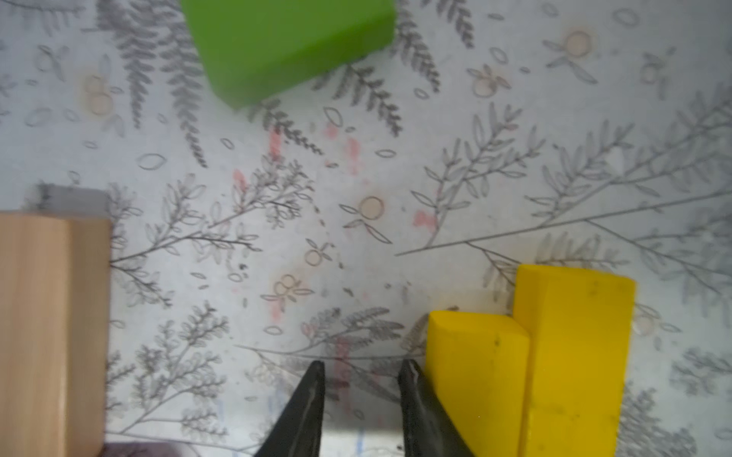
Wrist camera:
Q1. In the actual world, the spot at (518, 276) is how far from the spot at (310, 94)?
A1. 3.8 inches

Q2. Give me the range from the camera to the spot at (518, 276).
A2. 3.6 inches

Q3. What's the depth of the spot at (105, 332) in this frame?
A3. 3.9 inches

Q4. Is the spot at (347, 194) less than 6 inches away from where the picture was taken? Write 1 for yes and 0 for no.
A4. 1

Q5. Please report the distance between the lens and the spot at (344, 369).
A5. 3.9 inches

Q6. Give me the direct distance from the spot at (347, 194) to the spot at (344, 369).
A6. 2.5 inches

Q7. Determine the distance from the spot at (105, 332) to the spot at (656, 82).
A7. 8.7 inches

